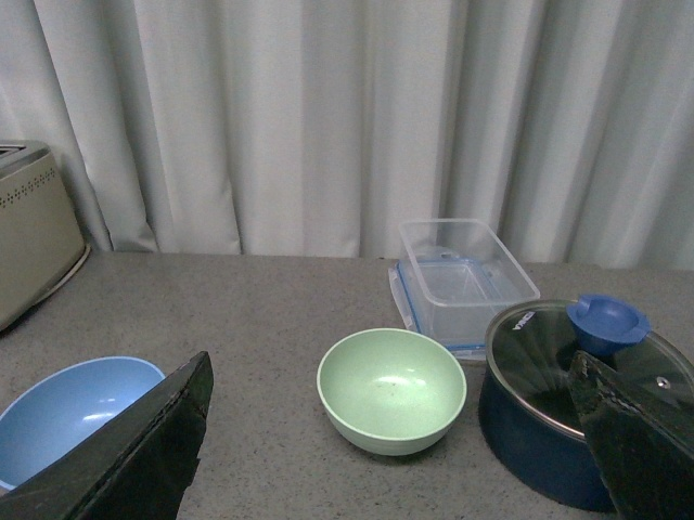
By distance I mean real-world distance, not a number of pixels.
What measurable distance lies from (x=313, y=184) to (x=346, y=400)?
327 millimetres

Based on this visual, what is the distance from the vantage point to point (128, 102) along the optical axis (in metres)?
0.593

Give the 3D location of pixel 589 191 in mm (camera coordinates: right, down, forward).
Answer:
(373, -115, 662)

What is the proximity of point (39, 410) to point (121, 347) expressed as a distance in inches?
5.14

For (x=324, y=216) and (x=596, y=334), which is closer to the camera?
(x=596, y=334)

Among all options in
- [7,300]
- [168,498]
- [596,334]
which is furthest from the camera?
[7,300]

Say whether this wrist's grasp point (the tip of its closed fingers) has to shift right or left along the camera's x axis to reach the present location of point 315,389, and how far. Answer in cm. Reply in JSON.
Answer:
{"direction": "left", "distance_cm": 4.2}

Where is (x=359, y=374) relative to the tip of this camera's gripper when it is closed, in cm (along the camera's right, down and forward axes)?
(0.4, 8.8, 34.0)

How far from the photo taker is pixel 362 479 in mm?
366

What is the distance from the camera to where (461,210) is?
0.679 meters

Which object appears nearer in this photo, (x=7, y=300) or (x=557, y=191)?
(x=7, y=300)

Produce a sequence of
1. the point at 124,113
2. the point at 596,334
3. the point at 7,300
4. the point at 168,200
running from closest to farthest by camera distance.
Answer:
the point at 596,334 → the point at 7,300 → the point at 124,113 → the point at 168,200

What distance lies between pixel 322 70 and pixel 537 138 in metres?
0.322

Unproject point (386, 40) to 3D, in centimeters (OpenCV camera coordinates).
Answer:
(4.9, -28.4, 54.2)

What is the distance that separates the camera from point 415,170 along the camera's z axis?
2.047 feet

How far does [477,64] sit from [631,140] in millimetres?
248

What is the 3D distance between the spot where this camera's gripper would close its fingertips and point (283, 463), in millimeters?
324

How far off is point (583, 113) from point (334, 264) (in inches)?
15.94

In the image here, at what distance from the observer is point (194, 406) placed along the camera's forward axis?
89 millimetres

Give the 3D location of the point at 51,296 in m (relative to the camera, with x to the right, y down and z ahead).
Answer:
(-0.419, 0.044, 0.605)

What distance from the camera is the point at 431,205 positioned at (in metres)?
0.648

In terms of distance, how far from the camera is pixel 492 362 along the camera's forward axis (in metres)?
0.364

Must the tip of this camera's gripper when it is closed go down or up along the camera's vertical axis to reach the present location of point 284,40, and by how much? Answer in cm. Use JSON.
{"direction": "up", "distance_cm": 29.9}

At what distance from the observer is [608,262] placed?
26.98 inches

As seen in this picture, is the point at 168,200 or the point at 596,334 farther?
the point at 168,200

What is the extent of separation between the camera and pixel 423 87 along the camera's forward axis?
22.11 inches

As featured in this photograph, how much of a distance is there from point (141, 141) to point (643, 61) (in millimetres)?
693
